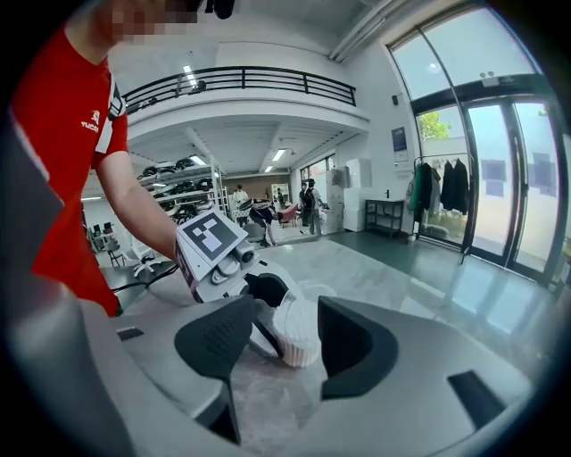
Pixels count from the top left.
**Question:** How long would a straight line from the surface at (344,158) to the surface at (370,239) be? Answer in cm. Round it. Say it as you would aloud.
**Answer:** two hundred seven centimetres

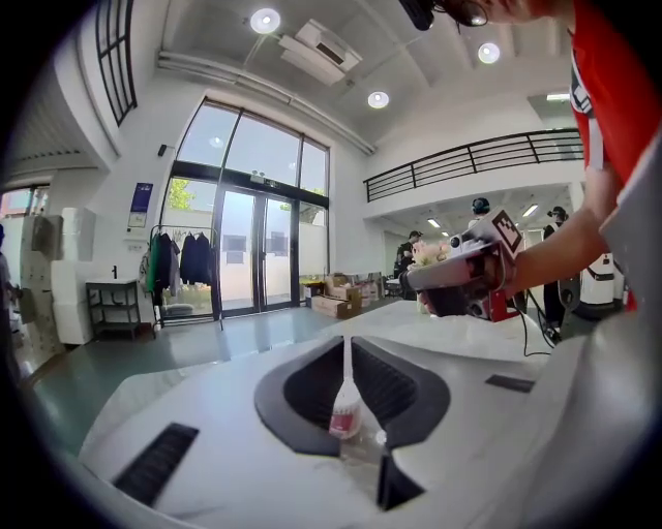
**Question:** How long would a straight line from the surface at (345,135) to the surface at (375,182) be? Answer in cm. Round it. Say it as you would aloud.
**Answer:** one hundred forty-four centimetres

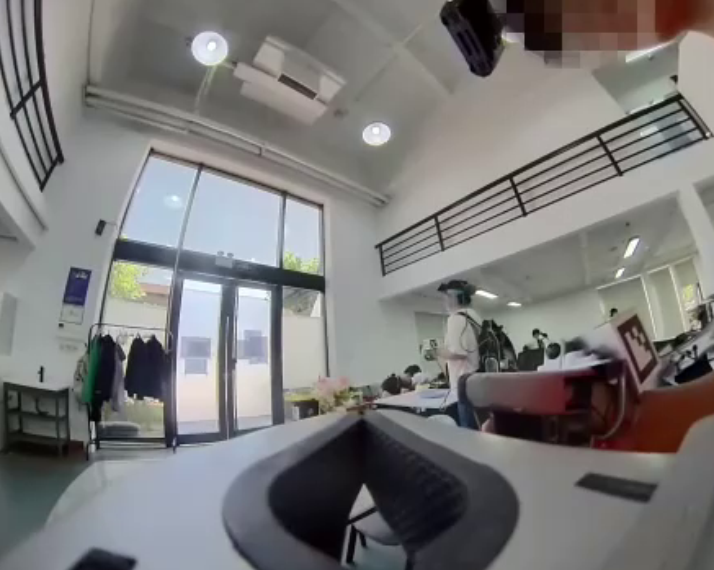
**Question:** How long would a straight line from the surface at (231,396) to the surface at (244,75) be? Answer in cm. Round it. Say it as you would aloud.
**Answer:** four hundred fifteen centimetres

